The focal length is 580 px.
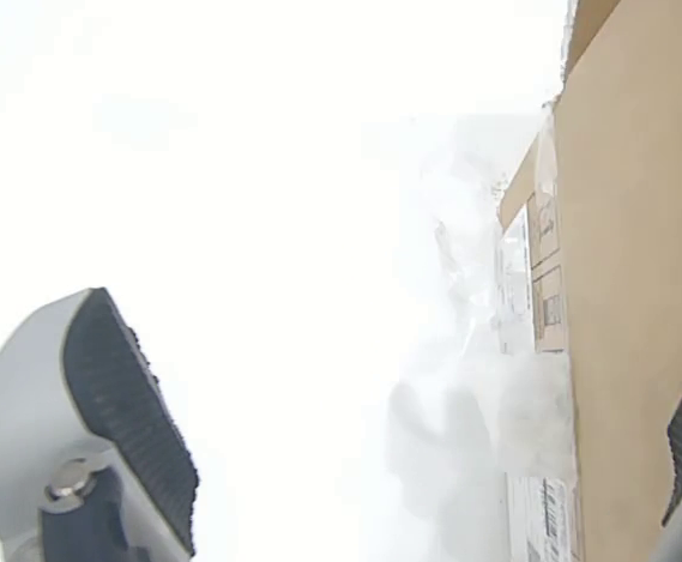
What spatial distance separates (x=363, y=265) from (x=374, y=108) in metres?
0.106

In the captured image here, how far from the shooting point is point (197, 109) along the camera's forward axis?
0.400 metres

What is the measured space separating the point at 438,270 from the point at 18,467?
0.302 m

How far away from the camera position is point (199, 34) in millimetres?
407

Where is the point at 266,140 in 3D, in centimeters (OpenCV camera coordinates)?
(-4.8, -9.2, 39.2)

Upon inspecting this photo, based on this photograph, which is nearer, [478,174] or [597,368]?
[597,368]

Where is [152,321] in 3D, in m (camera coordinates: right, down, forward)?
(-0.119, 0.026, 0.382)

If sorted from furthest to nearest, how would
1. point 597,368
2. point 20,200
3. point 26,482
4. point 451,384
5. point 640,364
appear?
point 20,200
point 451,384
point 597,368
point 640,364
point 26,482

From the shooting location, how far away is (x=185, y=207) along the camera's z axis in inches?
15.38

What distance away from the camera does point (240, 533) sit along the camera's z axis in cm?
35.5

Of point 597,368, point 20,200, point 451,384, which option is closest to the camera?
point 597,368

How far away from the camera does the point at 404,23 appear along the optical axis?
394 mm

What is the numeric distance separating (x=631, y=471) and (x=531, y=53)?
312 mm

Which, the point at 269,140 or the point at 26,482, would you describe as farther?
the point at 269,140

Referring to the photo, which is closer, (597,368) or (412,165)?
(597,368)

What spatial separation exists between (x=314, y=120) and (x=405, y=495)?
0.819 ft

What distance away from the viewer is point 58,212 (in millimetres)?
399

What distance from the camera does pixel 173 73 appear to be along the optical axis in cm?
40.5

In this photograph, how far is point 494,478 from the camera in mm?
345

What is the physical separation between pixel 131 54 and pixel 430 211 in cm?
22.9

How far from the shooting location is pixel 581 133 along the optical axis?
0.192 m

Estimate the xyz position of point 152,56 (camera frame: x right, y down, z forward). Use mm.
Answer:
(-126, -151, 408)

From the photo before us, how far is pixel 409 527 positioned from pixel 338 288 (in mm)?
157
